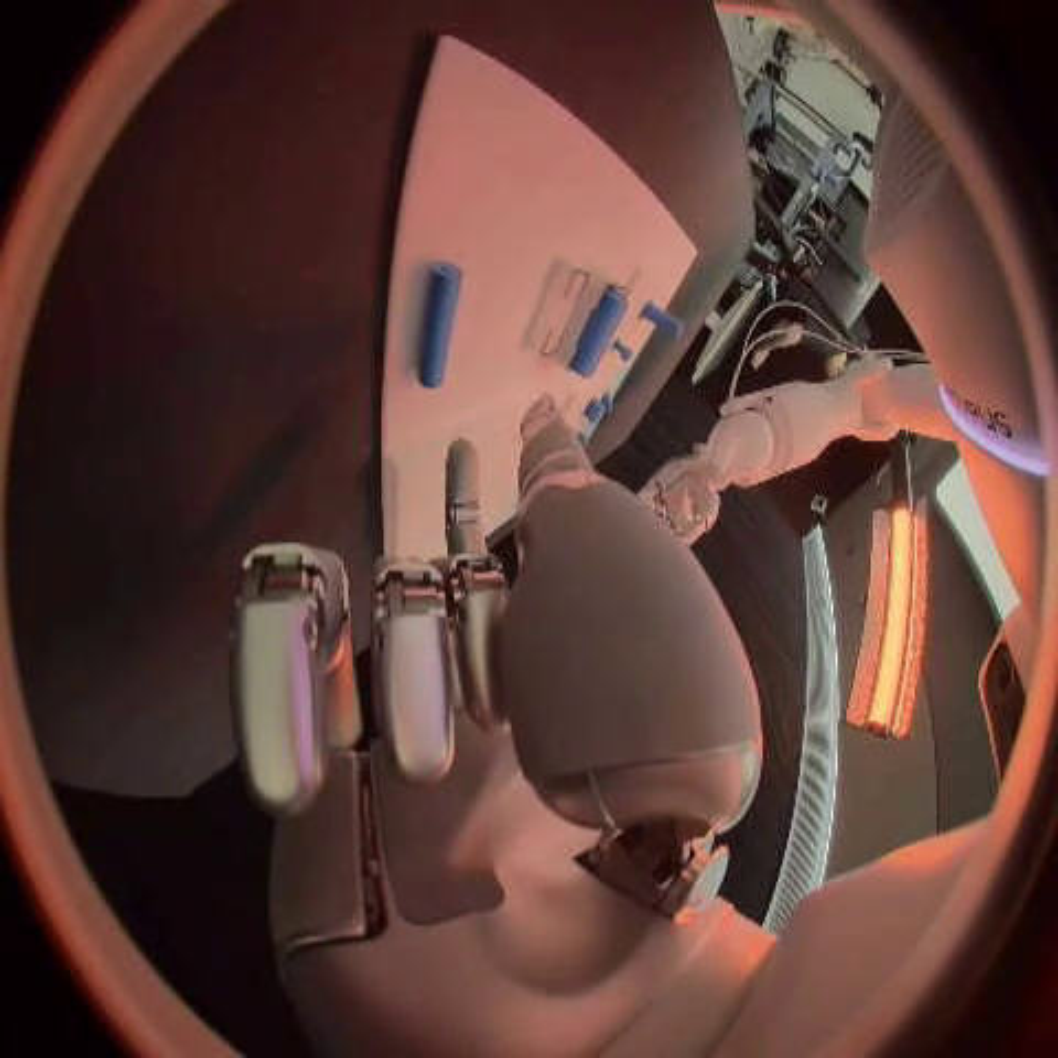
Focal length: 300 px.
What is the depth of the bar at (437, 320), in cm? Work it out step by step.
Real span ≈ 4.8 cm
Edges: (428, 386), (446, 264)
Apparent span = sqrt((446 - 428)^2 + (386 - 264)^2) = 123 px
Depth = focal length * real span / apparent span = 300 * 4.8 / 123 = 11.7 cm
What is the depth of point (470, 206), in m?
0.100
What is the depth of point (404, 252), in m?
0.096
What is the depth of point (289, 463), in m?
0.121
